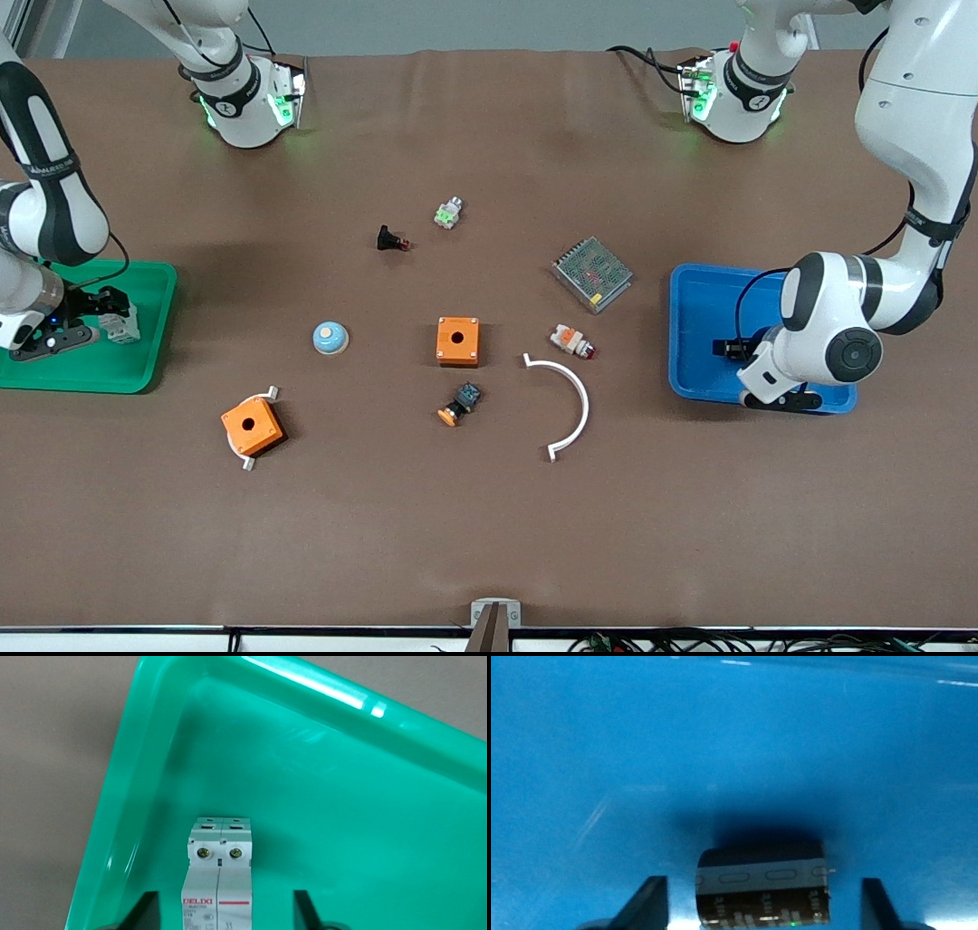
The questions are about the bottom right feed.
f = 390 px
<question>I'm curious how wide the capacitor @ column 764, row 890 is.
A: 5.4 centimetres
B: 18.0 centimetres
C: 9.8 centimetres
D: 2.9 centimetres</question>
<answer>D</answer>
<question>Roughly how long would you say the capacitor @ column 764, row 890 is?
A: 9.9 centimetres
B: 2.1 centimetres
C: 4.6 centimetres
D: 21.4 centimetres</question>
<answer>C</answer>
